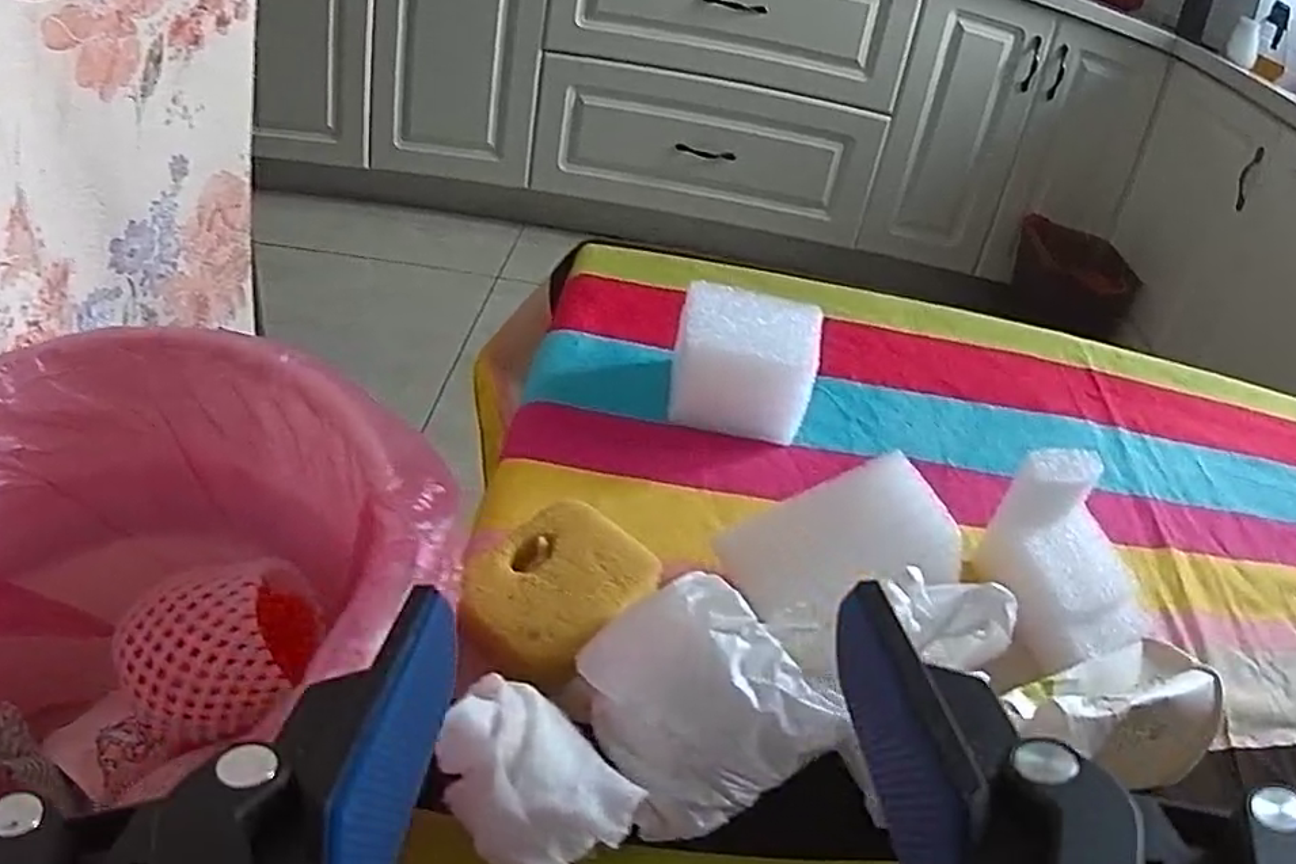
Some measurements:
Up or down in the image: which way must the block at (x=745, y=353) move to reach the white tissue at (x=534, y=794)? Return JSON. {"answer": "down"}
Horizontally in the photo, is the path from the block at (x=745, y=353) to the white tissue to the right or to the left? Return JSON. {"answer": "left"}
From the camera's viewpoint, does the white tissue sit closer or farther than the block at (x=745, y=353)? Return JSON. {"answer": "closer"}
In this gripper camera view, is the block at (x=745, y=353) narrow enough to fit between fingers that open to 0.03 m? Return JSON. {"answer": false}
